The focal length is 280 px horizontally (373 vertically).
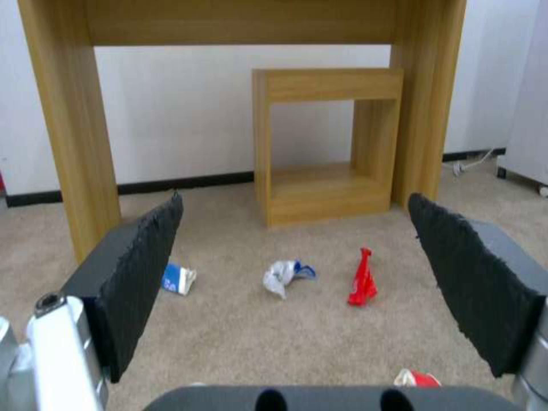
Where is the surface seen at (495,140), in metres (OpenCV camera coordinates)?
(1.557, -0.337, 1.893)

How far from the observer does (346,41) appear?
4.058 feet

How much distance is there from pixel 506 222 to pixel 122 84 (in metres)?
1.849

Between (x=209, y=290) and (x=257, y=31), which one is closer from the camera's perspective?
(x=209, y=290)

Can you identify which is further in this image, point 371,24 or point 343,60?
point 343,60

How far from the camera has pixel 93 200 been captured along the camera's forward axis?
0.977 metres

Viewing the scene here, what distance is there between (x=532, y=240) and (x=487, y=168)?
799 millimetres

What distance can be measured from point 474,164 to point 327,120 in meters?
0.958

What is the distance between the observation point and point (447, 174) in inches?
65.35

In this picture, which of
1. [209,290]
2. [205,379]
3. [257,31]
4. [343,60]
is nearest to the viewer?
[205,379]

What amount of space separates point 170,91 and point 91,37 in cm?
40.4

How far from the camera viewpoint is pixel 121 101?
1.361m

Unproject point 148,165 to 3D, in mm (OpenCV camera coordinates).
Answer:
(-678, -158, 1456)

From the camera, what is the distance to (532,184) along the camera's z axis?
1.511m

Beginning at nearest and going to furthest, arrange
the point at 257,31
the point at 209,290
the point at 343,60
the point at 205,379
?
the point at 205,379 < the point at 209,290 < the point at 257,31 < the point at 343,60

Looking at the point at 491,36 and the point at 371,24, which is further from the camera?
the point at 491,36

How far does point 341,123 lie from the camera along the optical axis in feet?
5.305

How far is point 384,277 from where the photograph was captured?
883mm

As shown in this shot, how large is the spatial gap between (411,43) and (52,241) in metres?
1.605

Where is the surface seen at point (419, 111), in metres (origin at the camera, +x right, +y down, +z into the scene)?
(0.609, -0.294, 1.133)

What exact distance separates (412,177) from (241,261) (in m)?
0.801

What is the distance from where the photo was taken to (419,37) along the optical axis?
3.630 ft

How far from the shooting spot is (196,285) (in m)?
0.865
